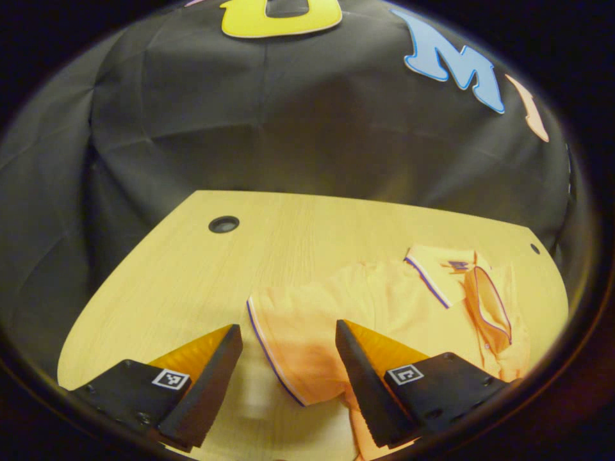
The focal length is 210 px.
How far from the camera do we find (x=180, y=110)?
0.312 meters

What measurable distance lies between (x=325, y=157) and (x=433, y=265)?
298 millimetres

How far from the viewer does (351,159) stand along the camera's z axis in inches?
15.21

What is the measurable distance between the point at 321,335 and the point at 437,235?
329mm

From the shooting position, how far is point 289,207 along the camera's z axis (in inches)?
16.45

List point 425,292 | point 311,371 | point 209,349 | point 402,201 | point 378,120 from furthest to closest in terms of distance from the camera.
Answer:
1. point 402,201
2. point 378,120
3. point 425,292
4. point 311,371
5. point 209,349

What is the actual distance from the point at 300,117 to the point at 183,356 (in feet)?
1.374

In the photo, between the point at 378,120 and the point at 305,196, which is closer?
the point at 378,120

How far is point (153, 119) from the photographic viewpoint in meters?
0.318

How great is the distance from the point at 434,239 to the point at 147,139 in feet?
2.312

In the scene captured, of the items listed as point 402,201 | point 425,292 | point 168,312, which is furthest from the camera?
point 402,201

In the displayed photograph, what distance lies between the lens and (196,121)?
33.3cm

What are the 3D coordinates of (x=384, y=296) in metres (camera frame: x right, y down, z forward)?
(0.100, 0.093, 0.235)

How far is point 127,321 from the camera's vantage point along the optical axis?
0.154 meters

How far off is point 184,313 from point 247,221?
220 millimetres

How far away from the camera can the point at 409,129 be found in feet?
1.090

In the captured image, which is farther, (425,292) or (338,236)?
(338,236)

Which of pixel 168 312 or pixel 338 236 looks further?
pixel 338 236

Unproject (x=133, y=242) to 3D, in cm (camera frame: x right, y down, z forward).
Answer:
(-62.0, 4.5, 54.0)

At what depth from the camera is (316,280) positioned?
254 mm

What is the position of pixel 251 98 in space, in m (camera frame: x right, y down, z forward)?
(-0.098, -0.291, 0.308)

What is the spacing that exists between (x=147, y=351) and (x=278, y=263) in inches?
8.60

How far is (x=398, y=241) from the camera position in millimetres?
339
